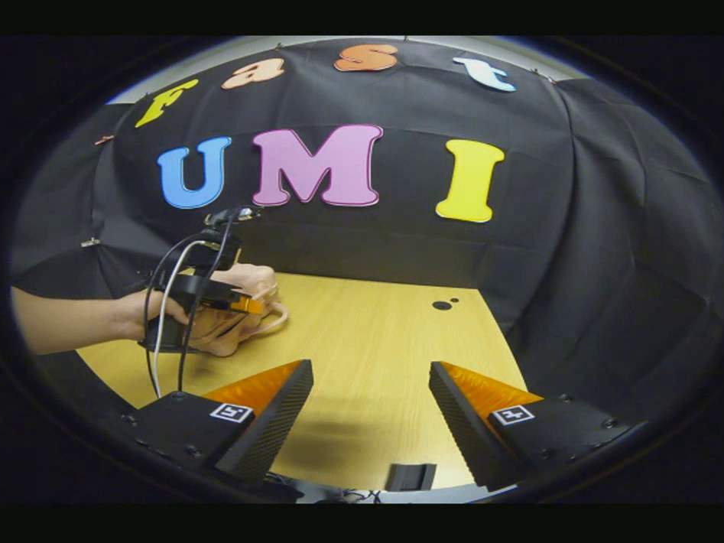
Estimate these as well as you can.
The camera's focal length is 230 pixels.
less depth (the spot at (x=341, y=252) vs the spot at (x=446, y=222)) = The spot at (x=446, y=222).
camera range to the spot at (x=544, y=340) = 55.4 centimetres.
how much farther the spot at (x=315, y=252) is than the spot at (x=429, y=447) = 50.6 centimetres.
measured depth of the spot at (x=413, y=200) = 58.2 centimetres.
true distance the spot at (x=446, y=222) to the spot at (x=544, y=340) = 56.7 centimetres.
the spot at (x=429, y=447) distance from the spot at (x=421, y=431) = 3.5 centimetres.
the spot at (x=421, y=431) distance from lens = 24.1 centimetres.
